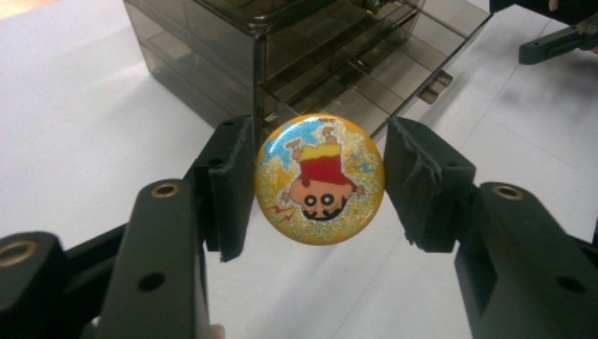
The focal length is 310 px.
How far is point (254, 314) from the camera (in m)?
0.17
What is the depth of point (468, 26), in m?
0.28
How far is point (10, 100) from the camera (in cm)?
23.5
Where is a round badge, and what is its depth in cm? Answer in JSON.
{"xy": [318, 164], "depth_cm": 9.4}
